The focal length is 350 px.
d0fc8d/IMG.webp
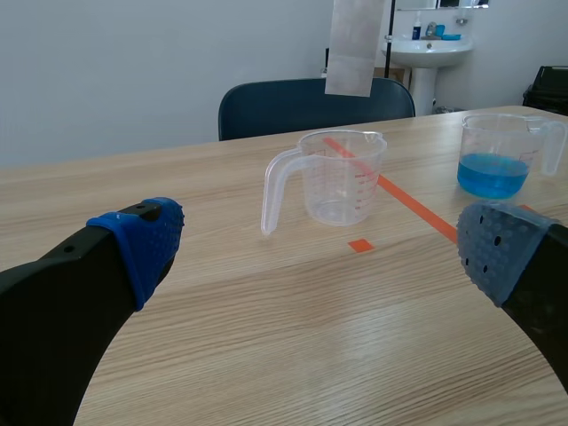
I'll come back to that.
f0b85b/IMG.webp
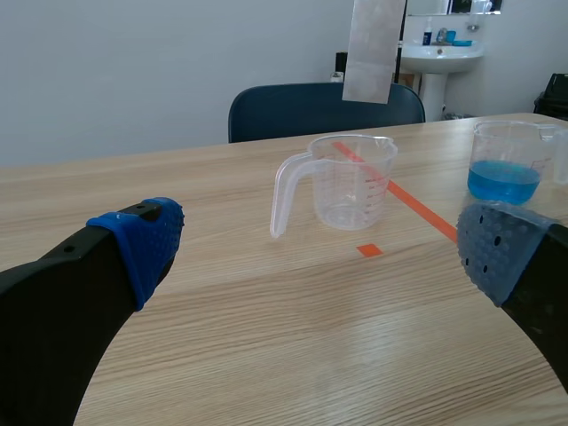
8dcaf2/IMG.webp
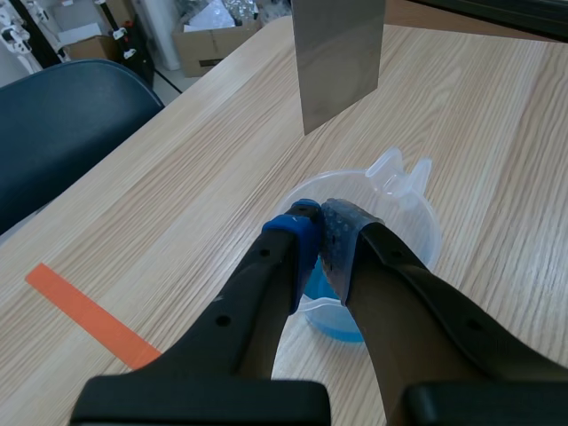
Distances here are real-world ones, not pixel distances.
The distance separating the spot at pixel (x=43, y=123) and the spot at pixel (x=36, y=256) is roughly 7.5 inches.
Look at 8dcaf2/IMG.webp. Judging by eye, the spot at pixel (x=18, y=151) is 16.4 inches from the camera.
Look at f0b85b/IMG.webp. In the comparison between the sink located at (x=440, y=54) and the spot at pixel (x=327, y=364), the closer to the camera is the spot at pixel (x=327, y=364).
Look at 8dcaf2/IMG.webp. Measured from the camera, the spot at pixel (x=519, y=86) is 15.1 inches away.
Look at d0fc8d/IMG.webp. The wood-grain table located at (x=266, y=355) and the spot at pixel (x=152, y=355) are 3.3 inches apart.
